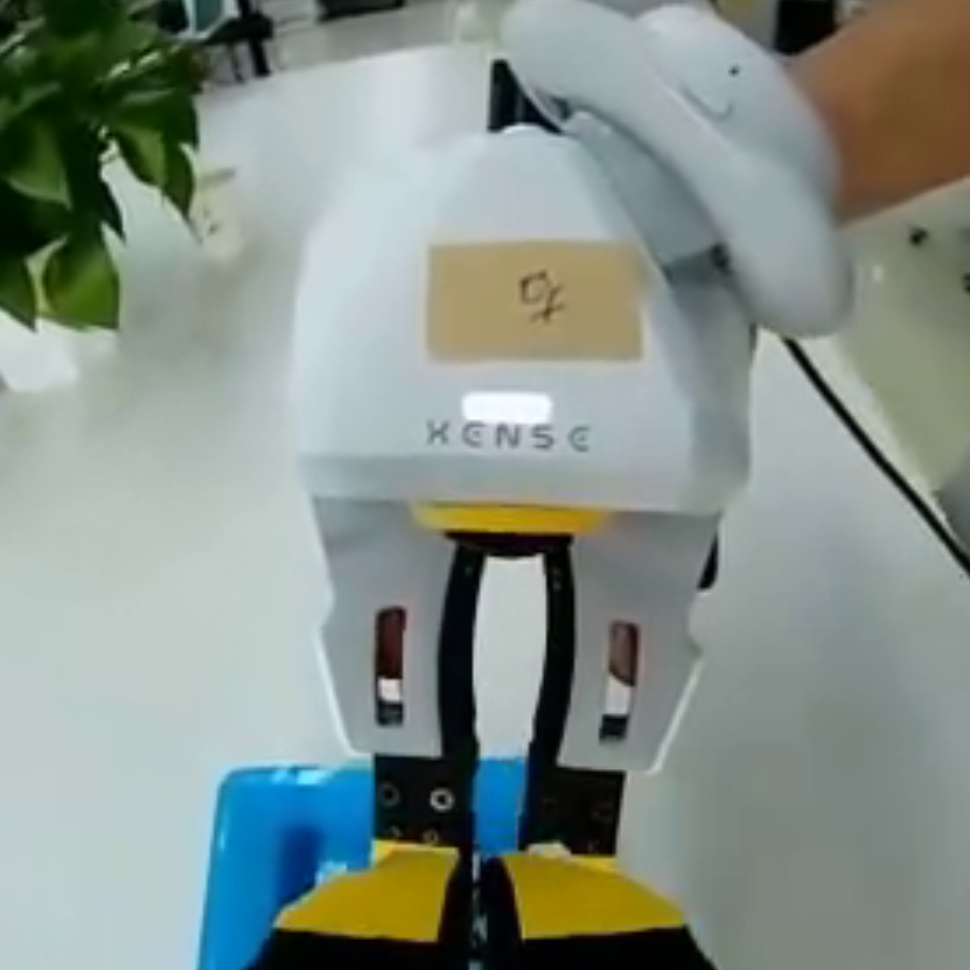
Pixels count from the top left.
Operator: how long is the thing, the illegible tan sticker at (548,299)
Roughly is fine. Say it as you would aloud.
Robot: one inch
